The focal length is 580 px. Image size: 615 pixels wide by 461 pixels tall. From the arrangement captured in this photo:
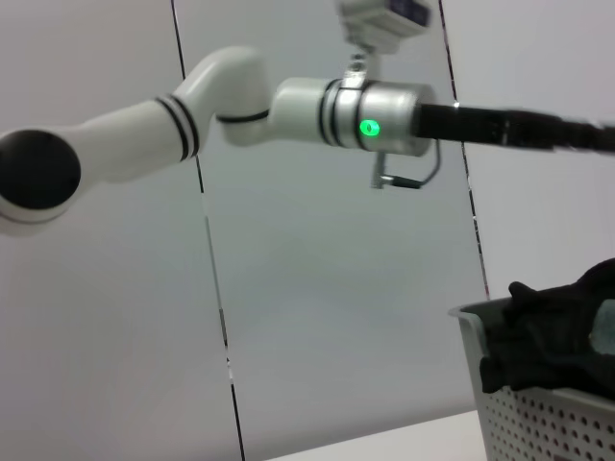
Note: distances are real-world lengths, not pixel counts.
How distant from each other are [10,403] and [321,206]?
494 mm

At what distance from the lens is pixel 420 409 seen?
87.7cm

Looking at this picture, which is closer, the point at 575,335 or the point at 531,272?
the point at 575,335

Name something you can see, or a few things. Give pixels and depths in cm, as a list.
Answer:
- box (538, 423): 38.1 cm
- pale panelled wall (289, 318): 84.6 cm

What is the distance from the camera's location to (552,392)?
1.147ft

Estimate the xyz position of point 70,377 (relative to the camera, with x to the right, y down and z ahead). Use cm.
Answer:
(-32.4, 19.5, 78.3)

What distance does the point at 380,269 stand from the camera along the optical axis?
875mm

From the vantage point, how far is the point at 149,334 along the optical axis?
2.645ft

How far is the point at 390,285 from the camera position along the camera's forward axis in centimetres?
87.7

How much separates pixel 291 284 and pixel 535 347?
51.2 centimetres

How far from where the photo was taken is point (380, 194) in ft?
2.889

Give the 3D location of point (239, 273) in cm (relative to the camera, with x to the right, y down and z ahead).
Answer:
(-10.7, 5.9, 83.5)

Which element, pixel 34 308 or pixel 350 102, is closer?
pixel 350 102

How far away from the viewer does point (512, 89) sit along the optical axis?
31.68 inches

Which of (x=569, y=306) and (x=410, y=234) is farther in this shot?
(x=410, y=234)

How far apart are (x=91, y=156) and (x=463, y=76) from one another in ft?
2.065

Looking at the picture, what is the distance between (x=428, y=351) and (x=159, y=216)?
44.4cm

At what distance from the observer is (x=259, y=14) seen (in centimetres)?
86.5
